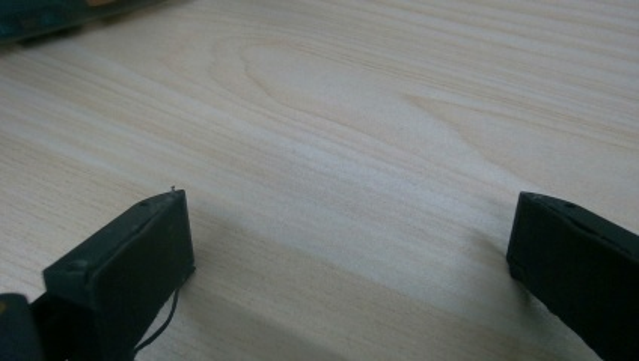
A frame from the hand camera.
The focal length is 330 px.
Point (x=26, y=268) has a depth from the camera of 9.6 cm.
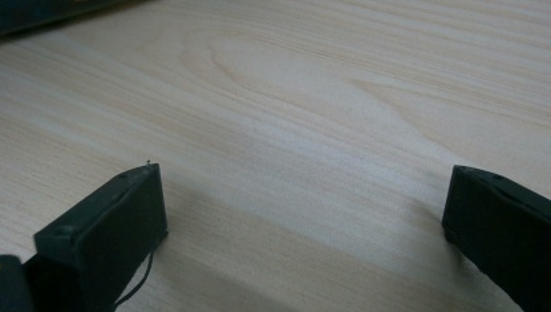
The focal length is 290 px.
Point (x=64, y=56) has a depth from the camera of 13.4 cm.
